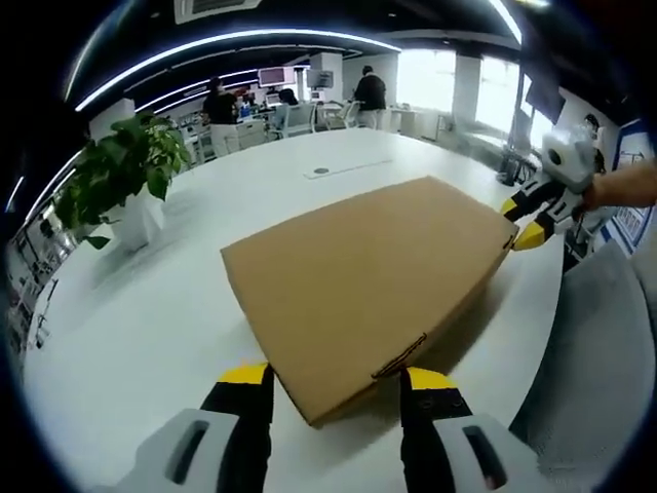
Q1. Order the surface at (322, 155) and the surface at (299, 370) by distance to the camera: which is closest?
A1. The surface at (299, 370)

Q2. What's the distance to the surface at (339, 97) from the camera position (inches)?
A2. 166.8 inches

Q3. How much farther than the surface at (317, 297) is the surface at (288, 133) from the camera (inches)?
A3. 80.4 inches

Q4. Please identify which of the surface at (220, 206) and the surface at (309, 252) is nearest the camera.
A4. The surface at (309, 252)

